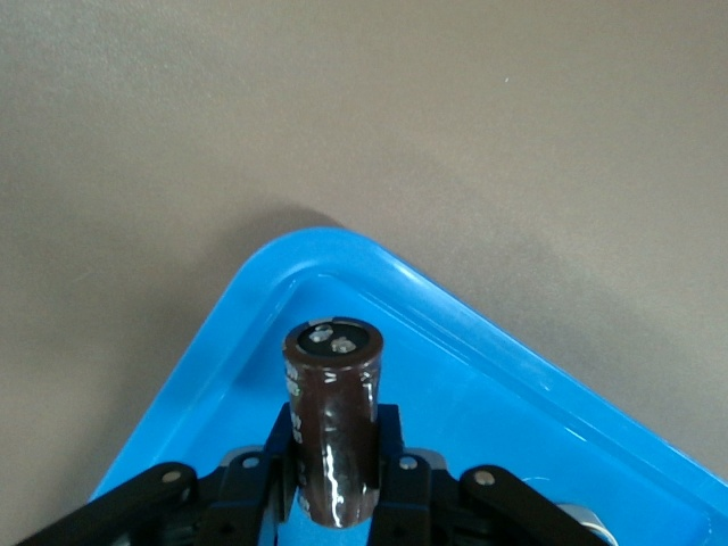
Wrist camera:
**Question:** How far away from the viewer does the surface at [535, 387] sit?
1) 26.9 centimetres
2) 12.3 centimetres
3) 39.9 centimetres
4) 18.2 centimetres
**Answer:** 4)

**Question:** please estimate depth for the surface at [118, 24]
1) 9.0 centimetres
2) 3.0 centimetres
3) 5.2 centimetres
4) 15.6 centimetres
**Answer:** 4)

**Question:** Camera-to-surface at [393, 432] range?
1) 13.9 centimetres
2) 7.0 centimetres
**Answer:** 1)

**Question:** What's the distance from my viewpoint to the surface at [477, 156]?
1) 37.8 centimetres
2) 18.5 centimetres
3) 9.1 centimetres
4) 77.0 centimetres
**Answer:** 2)

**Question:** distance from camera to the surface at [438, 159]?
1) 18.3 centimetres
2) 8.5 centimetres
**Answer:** 1)

